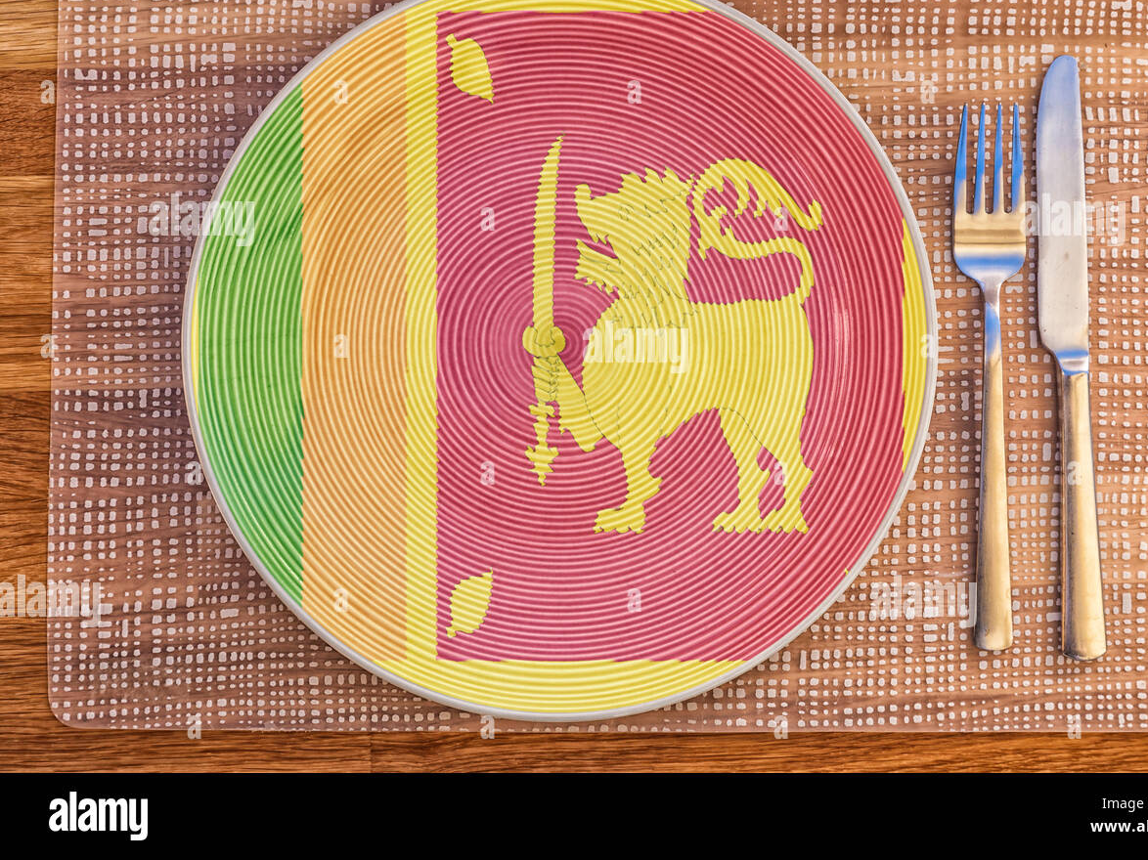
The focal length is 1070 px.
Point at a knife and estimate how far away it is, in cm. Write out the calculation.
Location: (1068, 345)
Endpoints: (1058, 61), (1083, 661)
Span in pixels = sqrt((1083 - 1058)^2 + (661 - 61)^2) = 601 px
Actual span: about 22.5 cm
Distance from the camera = focal length * actual span / span in pixels = 1070 * 22.5 / 601 = 40.1 cm
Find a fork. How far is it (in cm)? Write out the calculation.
Location: (992, 268)
Endpoints: (984, 107), (992, 649)
Span in pixels = sqrt((992 - 984)^2 + (649 - 107)^2) = 542 px
Actual span: about 20.2 cm
Distance from the camera = focal length * actual span / span in pixels = 1070 * 20.2 / 542 = 39.9 cm
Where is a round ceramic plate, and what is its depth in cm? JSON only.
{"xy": [560, 345], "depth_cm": 39.9}
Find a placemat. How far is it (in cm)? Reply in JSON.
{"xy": [918, 581], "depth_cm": 40.2}
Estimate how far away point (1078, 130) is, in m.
0.402
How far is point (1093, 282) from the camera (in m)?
0.407
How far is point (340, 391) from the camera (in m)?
0.392
